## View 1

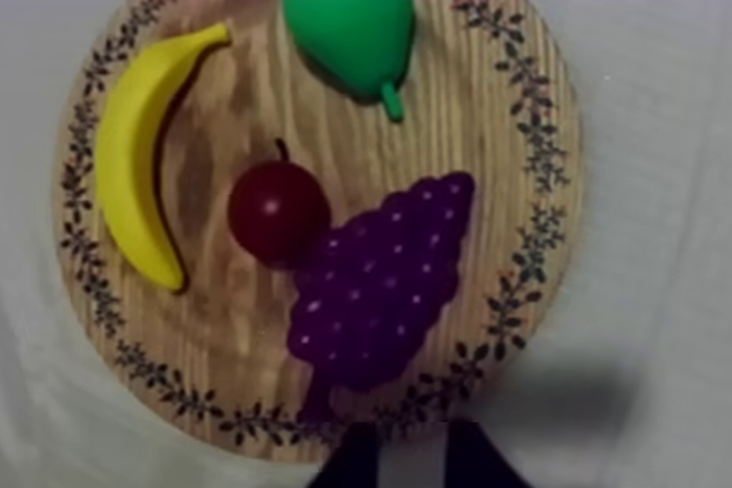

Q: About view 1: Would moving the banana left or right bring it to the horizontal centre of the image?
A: Right.
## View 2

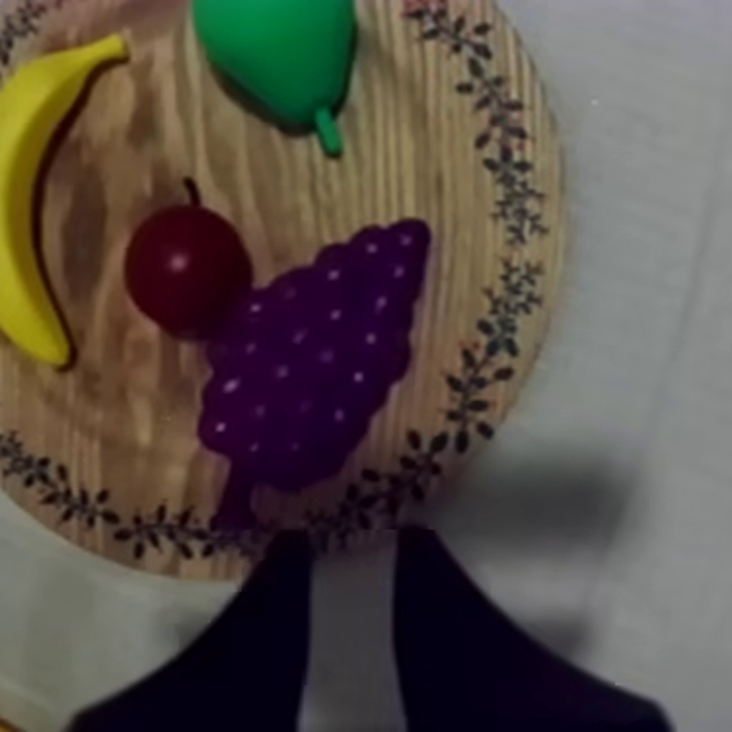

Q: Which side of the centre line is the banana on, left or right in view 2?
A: Left.
